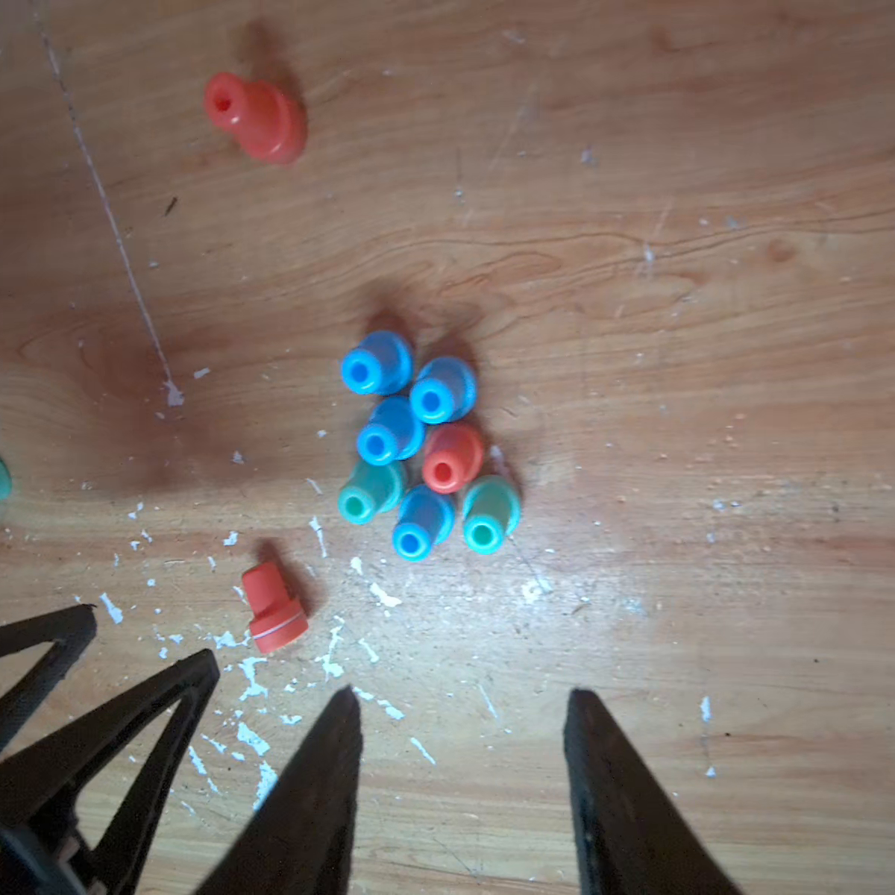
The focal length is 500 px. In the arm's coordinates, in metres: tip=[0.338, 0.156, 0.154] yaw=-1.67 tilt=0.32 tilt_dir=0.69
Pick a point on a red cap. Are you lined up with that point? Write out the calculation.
Red cap: at (279, 623)
Going straight down, the gripper lands at: (539, 480)
Offset right in the image ≈ -0.129 m
Offset up in the image ≈ -0.078 m
Image right, in the arm's axes = (cos(yaw), sin(yaw)) = (cos(-1.67), sin(-1.67)) = (-0.099, -0.995)
Image up, in the arm's axes = (-sin(yaw), cos(yaw)) = (0.995, -0.099)
Move = offset right * image right + offset up * image up = -0.129 * (-0.099, -0.995) + (-0.078) * (0.995, -0.099) = (-0.065, 0.136) m
New position = tip + move = (0.338, 0.156) + (-0.065, 0.136) = (0.273, 0.292) m
Length of the move = sqrt((-0.065)^2 + 0.136^2) = 0.151 m
Lined up (within 0.02 m)? 0.151 >= 0.02, so no
